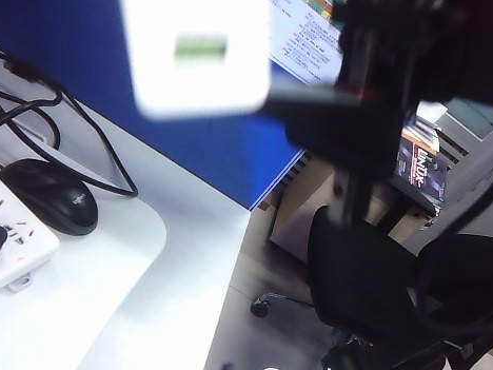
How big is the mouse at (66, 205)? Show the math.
True size ≈ 10.2 cm
Edges: (21, 160), (91, 230)
Size in pixels = √((91 − 21)² + (230 − 160)²) = 99 px
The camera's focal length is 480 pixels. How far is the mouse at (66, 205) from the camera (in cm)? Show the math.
Distance = focal length × true size ÷ size in pixels = 480 × 10.2 ÷ 99 = 49.5 cm
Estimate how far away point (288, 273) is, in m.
1.991
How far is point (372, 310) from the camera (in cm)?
138.6
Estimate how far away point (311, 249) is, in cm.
152.9
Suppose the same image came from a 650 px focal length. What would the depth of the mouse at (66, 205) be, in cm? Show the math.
Distance = focal length × true size ÷ size in pixels = 650 × 10.2 ÷ 99 = 67.0 cm
